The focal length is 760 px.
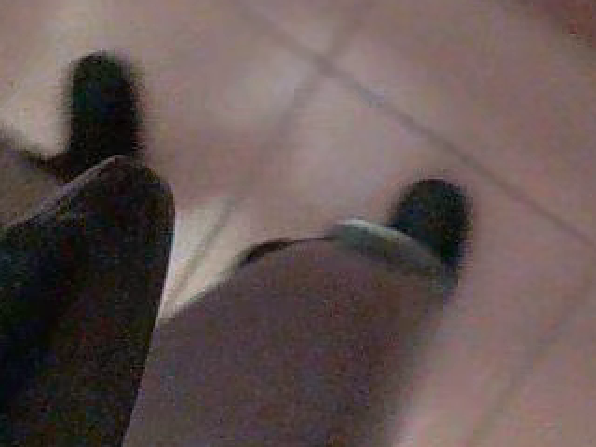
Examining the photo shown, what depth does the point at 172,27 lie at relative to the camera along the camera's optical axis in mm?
661

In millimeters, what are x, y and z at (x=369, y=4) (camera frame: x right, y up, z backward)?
(62, 187, -625)

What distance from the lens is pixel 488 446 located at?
0.643 m

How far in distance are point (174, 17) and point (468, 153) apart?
284mm

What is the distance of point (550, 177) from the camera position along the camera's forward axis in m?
0.610

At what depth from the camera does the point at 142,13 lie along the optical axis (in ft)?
2.180

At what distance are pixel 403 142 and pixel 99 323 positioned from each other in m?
0.573

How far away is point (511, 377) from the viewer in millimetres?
633

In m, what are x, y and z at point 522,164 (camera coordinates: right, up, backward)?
(0.189, 0.049, -0.614)

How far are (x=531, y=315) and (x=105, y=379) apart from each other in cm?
59.0

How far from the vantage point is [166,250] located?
0.103 meters

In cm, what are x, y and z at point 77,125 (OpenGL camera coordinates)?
(-19.5, 8.8, -67.7)

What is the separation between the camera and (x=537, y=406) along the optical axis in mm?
630

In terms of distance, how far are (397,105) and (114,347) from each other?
0.571 metres

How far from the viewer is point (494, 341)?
0.633 metres

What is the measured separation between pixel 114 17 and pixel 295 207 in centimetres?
23.5

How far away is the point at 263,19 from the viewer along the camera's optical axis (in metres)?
0.644

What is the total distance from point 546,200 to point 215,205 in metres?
0.286
